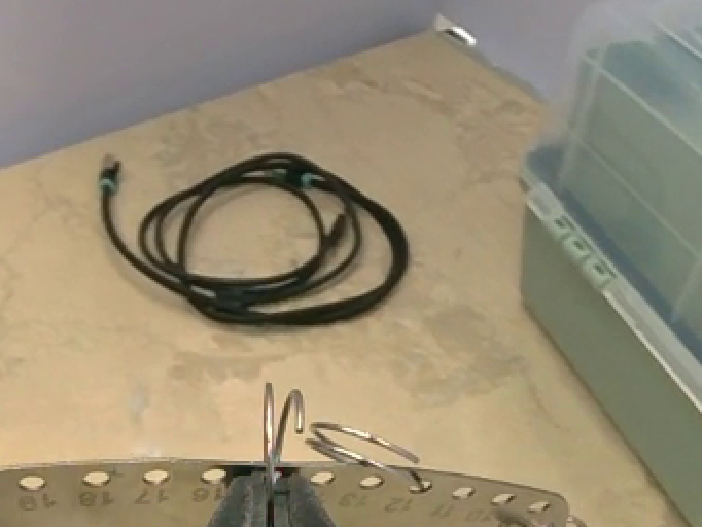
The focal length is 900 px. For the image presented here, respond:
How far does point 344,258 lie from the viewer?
0.646 meters

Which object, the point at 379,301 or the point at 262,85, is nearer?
the point at 379,301

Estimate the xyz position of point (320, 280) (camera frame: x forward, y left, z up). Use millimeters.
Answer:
(620, 23, -13)

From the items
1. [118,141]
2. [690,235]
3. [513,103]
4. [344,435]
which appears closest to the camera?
[690,235]

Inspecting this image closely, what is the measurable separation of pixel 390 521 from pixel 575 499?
1.194ft

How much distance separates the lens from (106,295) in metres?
0.614

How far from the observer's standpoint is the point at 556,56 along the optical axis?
834 millimetres

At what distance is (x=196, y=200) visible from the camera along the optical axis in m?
0.677

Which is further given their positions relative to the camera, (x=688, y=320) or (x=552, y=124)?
(x=552, y=124)

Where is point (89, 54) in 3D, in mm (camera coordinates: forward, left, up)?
(745, 221, 175)

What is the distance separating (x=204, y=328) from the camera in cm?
59.2

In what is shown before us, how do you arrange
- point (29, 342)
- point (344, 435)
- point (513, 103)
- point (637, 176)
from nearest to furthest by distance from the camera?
point (637, 176)
point (344, 435)
point (29, 342)
point (513, 103)

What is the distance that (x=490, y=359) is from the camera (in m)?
0.581

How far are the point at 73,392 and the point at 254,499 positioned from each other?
1.503ft

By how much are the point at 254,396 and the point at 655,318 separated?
0.783 feet

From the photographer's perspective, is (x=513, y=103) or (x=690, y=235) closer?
(x=690, y=235)

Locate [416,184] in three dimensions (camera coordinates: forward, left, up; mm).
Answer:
(718, -50, 62)

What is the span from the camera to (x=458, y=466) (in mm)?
517

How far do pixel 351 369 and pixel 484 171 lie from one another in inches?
9.48

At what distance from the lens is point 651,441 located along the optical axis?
0.497 metres

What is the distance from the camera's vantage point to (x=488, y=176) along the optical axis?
73.1 centimetres

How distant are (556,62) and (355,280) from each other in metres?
0.337

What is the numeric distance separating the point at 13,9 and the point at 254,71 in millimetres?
237
